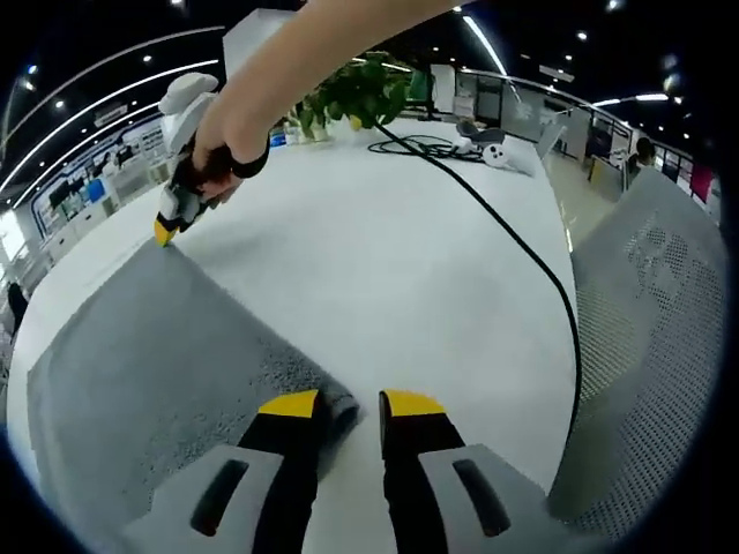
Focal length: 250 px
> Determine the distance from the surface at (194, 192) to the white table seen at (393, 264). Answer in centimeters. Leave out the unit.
20.7
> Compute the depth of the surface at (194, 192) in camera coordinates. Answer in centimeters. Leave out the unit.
19.0
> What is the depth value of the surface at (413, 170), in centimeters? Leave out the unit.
41.6
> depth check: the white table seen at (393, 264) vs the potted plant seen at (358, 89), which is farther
potted plant
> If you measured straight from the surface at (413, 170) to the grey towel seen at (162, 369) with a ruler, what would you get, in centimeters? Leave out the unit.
46.5
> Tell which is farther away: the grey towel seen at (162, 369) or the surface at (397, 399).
grey towel seen at (162, 369)
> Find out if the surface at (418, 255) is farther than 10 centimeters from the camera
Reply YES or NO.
YES.
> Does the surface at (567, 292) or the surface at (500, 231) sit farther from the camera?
surface at (500, 231)
